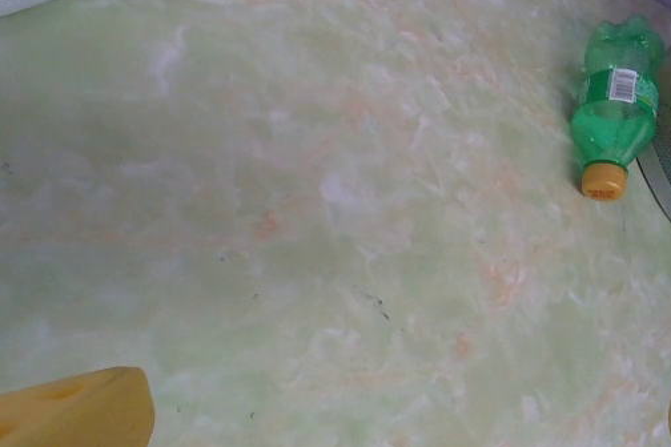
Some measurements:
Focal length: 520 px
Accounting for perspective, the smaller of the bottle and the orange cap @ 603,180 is the orange cap.
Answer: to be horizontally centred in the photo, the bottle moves left.
